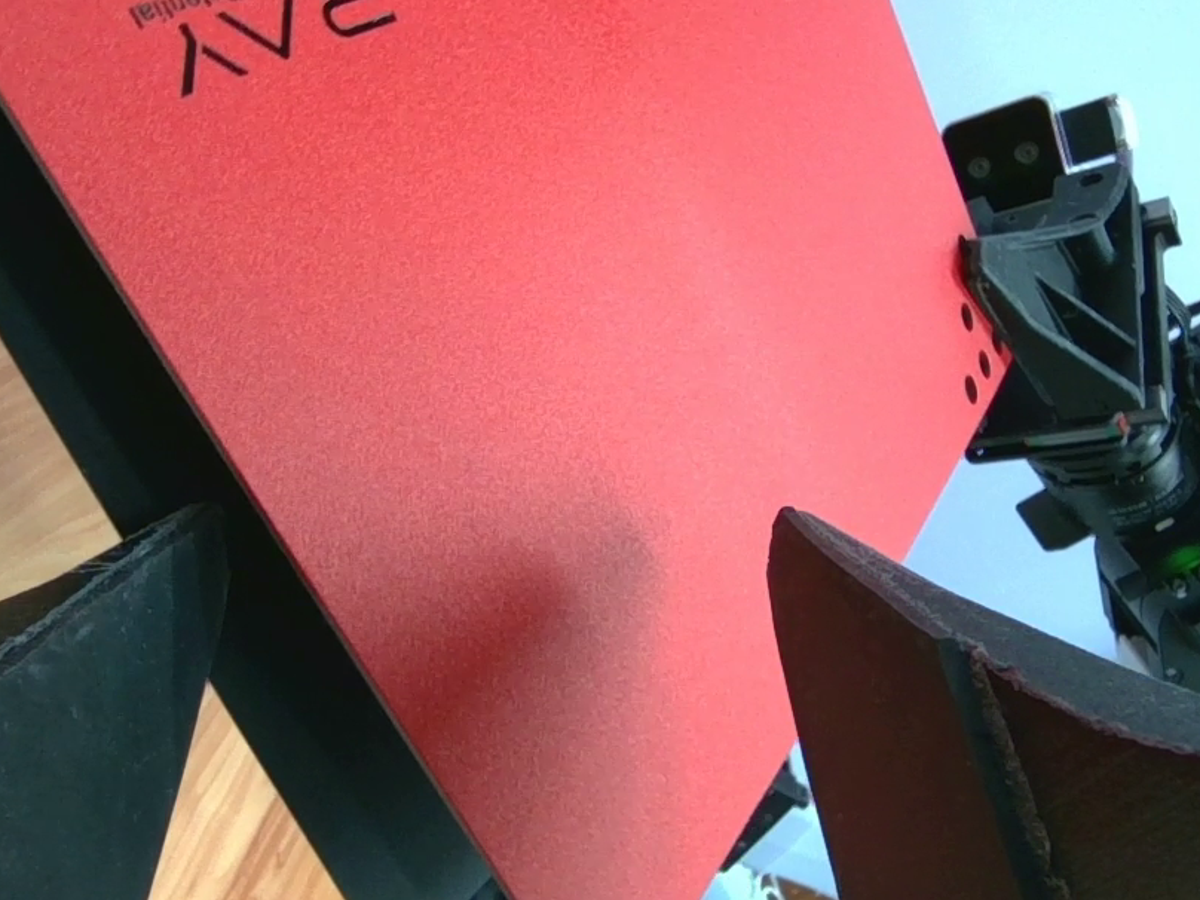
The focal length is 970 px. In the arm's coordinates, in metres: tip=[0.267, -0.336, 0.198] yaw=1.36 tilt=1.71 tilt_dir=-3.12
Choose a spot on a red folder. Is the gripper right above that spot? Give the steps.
Red folder: at (481, 134)
Spot straight below the gripper: (494, 535)
Error right in the image ≈ -0.047 m
Error up in the image ≈ 0.028 m
Image right, in the arm's axes = (cos(yaw), sin(yaw)) = (cos(1.36), sin(1.36)) = (0.209, 0.978)
Image up, in the arm's axes = (-sin(yaw), cos(yaw)) = (-0.978, 0.209)
Move = error right × image right + error up × image up = -0.047 × (0.209, 0.978) + 0.028 × (-0.978, 0.209) = (-0.037, -0.040) m
Target = tip + move = (0.267, -0.336) + (-0.037, -0.040) = (0.230, -0.376) m
Distance to move = √((-0.037)² + (-0.040)²) = 0.054 m
Lined up (within 0.02 m)? 0.054 ≥ 0.02, so no
